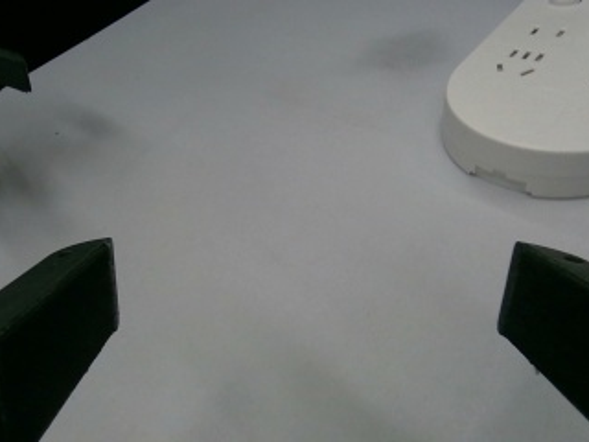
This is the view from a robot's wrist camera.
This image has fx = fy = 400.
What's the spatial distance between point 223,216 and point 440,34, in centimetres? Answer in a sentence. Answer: The 3D distance between point 223,216 and point 440,34 comes to 21.5 cm.
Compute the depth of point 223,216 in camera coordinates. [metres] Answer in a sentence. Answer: The camera is separated from point 223,216 by 0.237 m.
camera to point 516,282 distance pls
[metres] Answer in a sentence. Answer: In this image, the depth of point 516,282 is roughly 0.092 m.
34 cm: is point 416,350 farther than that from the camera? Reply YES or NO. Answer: NO
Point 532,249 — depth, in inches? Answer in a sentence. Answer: The distance between the lens and point 532,249 is 3.5 in.
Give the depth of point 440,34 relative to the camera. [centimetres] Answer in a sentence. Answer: Point 440,34 lies at roughly 30.6 cm from the camera.
